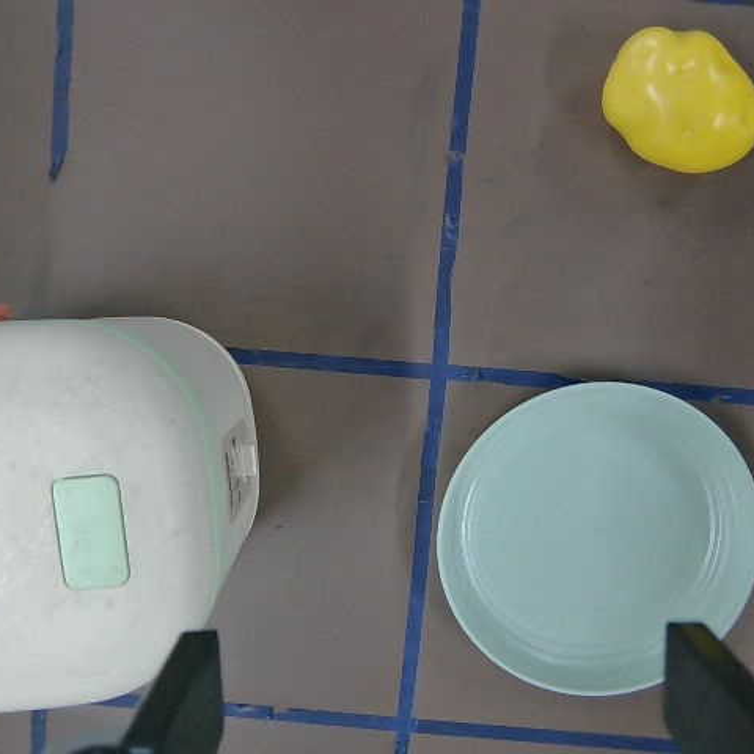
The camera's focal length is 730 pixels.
Give the along-axis distance from the fingertip plane to the pale green button.

About 12.3 cm along the axis.

Horizontal alignment with the pale green button requires moving which way, left or right?

Confirmed: left.

